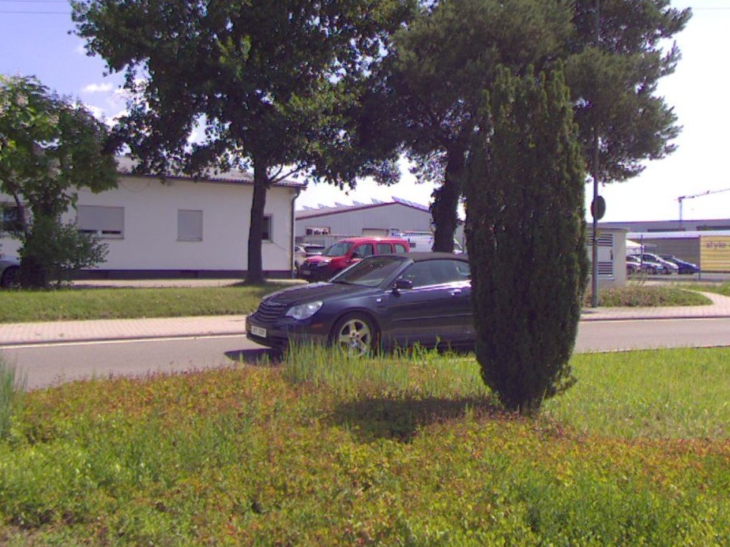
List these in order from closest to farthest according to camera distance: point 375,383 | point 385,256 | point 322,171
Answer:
point 375,383
point 322,171
point 385,256

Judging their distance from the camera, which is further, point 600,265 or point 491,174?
point 600,265

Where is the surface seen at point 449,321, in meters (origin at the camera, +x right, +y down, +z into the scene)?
(1.20, 0.66, 11.32)

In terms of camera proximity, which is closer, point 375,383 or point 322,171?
point 375,383

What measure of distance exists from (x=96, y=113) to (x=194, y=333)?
9725 mm

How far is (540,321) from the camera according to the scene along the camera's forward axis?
631 centimetres

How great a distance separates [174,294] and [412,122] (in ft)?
27.5

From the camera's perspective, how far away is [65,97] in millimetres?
18598

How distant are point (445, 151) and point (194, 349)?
1184 centimetres

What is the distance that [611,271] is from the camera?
23532mm

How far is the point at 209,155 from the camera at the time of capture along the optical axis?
835 inches

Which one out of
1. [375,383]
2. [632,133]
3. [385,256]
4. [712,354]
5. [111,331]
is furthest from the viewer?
[385,256]

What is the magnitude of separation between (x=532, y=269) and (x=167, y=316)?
9494 millimetres

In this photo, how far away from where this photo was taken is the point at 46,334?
451 inches

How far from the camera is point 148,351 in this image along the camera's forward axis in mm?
10623

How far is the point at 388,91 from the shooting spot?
833 inches

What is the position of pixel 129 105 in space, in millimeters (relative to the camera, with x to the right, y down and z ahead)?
(-6393, -4376, 20578)

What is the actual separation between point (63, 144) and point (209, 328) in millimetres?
8411

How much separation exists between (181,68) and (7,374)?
17.1 meters

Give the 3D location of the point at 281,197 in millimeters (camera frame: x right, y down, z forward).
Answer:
(-3829, -3317, 35214)

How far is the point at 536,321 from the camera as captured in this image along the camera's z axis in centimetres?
647

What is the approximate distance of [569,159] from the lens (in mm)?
6420

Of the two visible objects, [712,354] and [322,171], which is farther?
[322,171]
